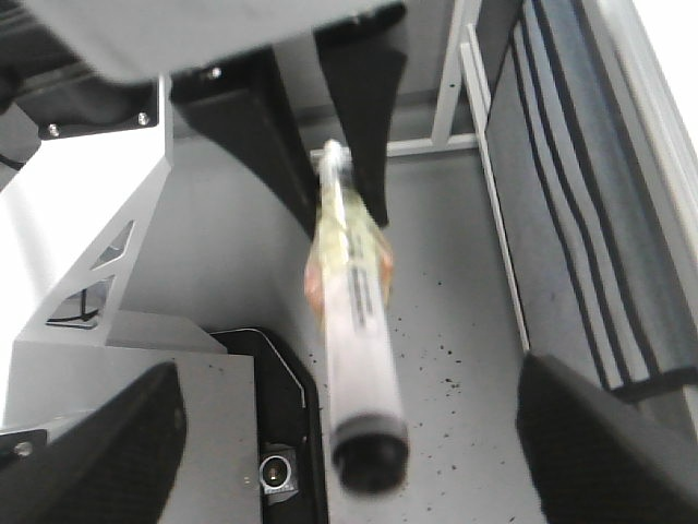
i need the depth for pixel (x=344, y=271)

About 128 mm

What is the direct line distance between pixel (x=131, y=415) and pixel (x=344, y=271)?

About 57 mm

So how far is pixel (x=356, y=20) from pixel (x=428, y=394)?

About 987 mm

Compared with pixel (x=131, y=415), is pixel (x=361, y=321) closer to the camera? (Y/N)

N

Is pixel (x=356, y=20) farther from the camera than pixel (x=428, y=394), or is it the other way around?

Pixel (x=428, y=394)

